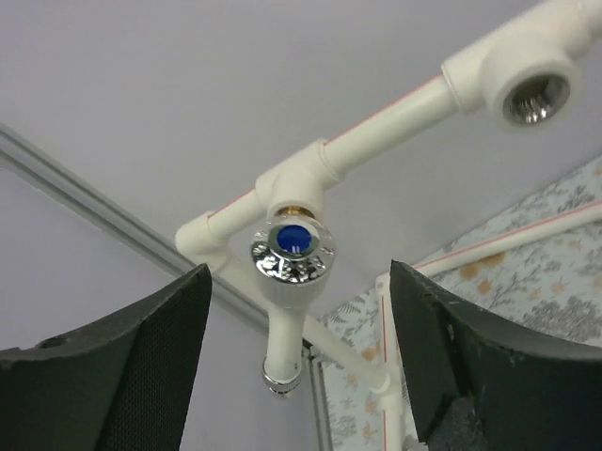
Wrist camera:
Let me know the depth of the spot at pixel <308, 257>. Close to 15.7 cm.
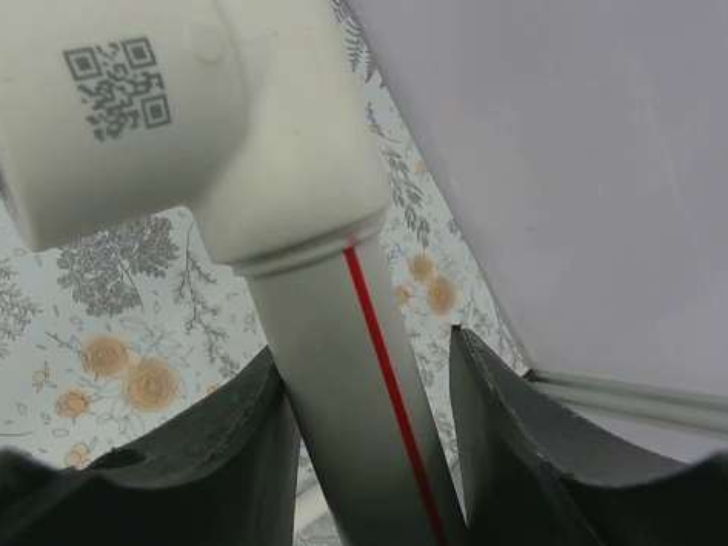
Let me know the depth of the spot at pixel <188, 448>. Close to 8.0 cm.
